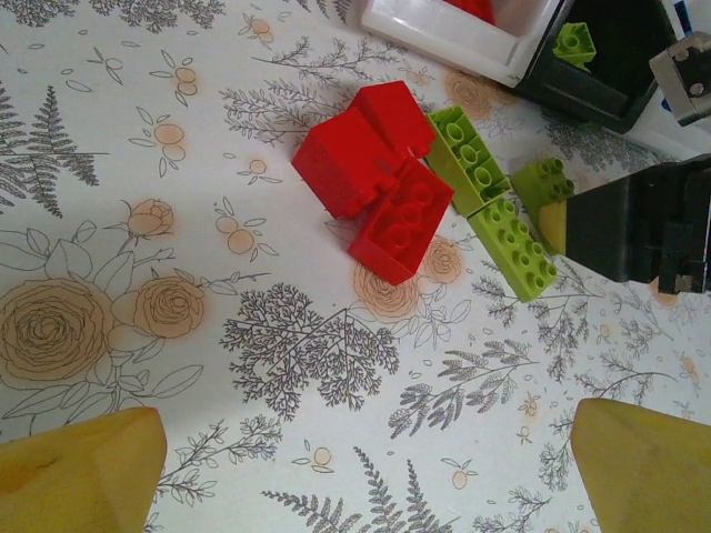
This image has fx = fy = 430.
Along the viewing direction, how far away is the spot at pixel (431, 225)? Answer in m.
0.229 m.
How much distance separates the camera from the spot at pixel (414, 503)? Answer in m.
0.197 m.
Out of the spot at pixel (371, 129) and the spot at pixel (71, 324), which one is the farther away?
The spot at pixel (371, 129).
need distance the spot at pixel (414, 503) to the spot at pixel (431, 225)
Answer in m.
0.135 m.
